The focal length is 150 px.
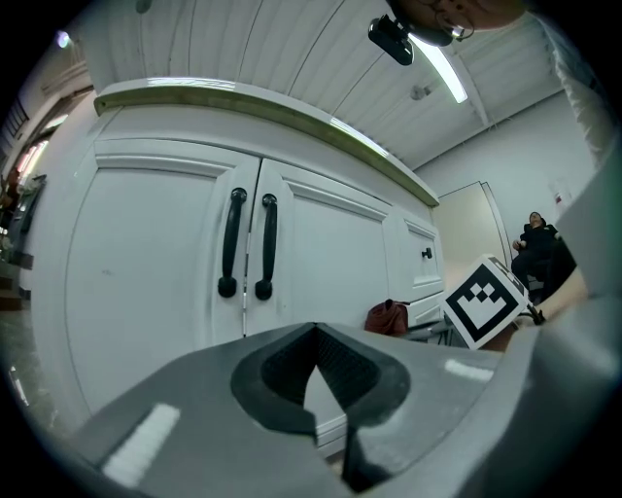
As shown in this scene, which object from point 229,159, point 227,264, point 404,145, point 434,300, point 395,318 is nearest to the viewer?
point 227,264

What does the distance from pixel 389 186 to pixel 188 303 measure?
44.6 centimetres

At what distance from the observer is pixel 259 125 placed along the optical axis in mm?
191

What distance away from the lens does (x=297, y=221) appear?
0.638 feet

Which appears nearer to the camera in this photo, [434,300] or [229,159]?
[229,159]

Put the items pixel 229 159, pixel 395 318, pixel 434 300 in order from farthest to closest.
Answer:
pixel 434 300, pixel 395 318, pixel 229 159

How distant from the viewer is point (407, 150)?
2.246 metres

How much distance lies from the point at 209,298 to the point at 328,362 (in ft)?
0.407

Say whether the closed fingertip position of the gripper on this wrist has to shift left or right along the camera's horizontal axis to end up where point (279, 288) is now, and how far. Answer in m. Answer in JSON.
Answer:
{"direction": "left", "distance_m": 0.044}

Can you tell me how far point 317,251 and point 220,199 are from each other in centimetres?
13.8

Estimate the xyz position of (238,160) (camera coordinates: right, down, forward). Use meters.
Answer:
(-0.099, -0.121, 0.168)

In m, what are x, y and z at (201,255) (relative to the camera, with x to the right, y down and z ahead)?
(-0.114, 0.006, 0.131)

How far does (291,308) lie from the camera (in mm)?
162

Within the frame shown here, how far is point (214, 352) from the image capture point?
2.31 inches

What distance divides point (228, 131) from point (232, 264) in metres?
0.199

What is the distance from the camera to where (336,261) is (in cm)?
21.0

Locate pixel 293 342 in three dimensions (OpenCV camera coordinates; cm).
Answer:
(-1.1, 5.6, 7.9)

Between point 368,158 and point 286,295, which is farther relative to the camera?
point 368,158

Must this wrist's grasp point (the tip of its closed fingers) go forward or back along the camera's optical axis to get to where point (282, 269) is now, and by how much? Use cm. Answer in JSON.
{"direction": "forward", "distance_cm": 5.7}

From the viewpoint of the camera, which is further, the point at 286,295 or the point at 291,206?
the point at 291,206

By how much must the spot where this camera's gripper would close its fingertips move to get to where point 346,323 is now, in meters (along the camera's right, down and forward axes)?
(0.042, 0.052, 0.085)

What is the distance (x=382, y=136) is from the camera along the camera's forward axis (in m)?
2.070

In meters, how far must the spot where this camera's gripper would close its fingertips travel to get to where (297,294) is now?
0.066

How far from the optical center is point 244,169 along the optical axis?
0.169 meters

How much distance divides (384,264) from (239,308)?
0.247 m

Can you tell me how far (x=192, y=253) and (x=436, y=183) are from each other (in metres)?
3.429

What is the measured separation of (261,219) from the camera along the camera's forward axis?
0.166m
